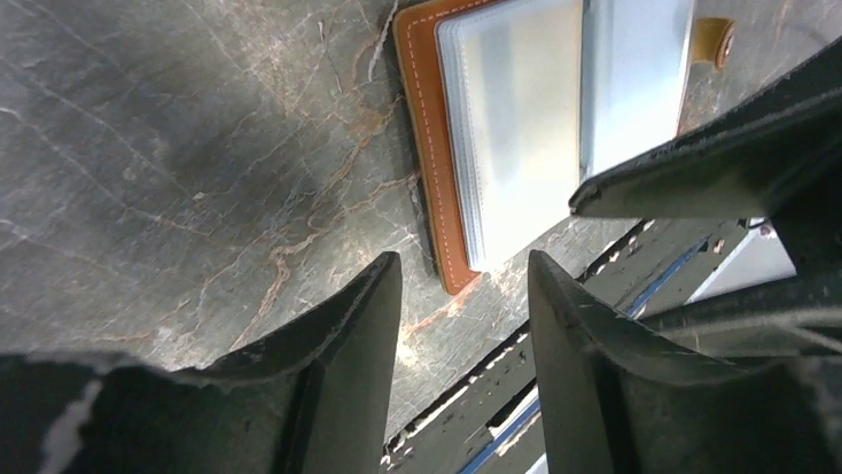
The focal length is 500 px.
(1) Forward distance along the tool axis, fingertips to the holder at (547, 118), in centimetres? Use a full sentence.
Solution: The axial distance from the jaws to the holder at (547, 118) is 5.9 cm.
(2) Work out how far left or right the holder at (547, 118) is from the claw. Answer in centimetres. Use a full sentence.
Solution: Laterally, the holder at (547, 118) lies away from the gripper tips by 3.1 cm to the right.
